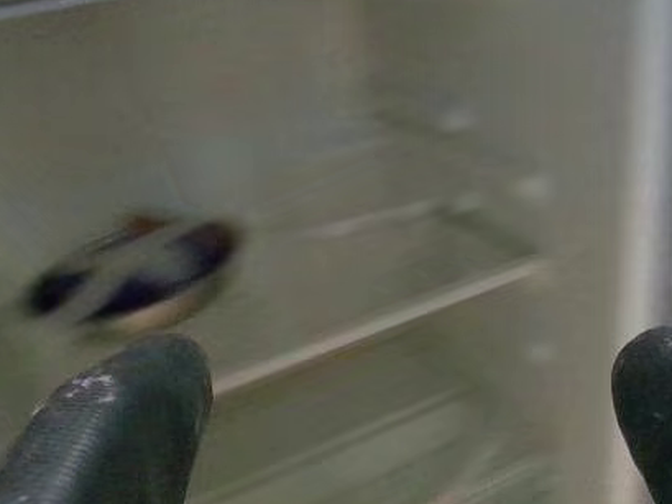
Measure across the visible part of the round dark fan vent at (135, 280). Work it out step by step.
Actual span ≈ 14.8 cm
Edge pixels: (68, 323), (231, 221)
Span in pixels = √((231 - 68)² + (323 - 221)²) = 192 px
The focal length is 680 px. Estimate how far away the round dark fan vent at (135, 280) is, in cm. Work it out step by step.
Distance from the camera = focal length × actual span / span in pixels = 680 × 14.8 / 192 = 52.4 cm
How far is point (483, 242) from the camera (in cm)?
49.7
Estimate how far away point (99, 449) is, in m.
0.066
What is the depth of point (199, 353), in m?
0.101
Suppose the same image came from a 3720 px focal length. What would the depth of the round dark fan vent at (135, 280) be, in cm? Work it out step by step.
Distance from the camera = focal length × actual span / span in pixels = 3720 × 14.8 / 192 = 286.8 cm
